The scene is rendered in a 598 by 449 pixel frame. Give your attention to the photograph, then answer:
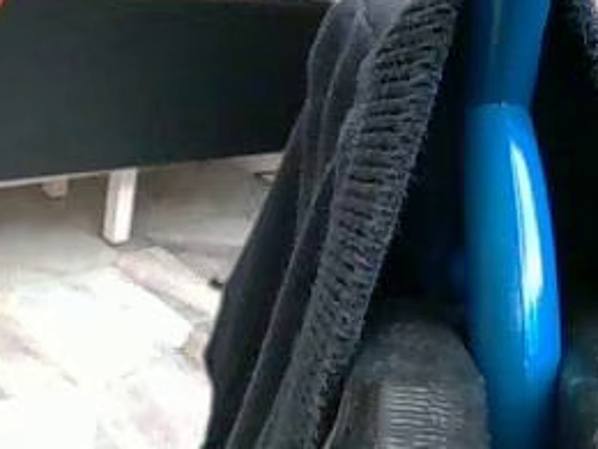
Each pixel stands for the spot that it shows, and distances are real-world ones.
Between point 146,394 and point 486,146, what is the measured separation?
4.417 ft

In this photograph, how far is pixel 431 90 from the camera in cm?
8.7

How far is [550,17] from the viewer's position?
92 millimetres

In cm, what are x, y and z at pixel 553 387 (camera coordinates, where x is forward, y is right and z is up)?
(7.7, 2.2, -1.4)

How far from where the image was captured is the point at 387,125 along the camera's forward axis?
0.291 ft

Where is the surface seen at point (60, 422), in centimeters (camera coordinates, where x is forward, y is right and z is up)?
(130.0, -31.9, -27.2)

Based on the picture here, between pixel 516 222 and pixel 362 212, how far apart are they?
0.014 metres

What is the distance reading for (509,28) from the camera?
0.085 meters

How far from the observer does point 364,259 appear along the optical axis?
84mm

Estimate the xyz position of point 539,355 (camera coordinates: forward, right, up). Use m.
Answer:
(0.078, 0.021, -0.011)

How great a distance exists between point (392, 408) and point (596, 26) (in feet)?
0.148

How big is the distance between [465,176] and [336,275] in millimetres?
16

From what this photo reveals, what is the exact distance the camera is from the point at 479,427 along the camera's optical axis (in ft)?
0.226

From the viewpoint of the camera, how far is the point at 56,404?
4.372 feet

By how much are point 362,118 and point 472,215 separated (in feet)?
0.053

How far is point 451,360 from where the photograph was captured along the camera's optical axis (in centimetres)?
7.8

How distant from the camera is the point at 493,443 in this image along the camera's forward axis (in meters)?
0.076
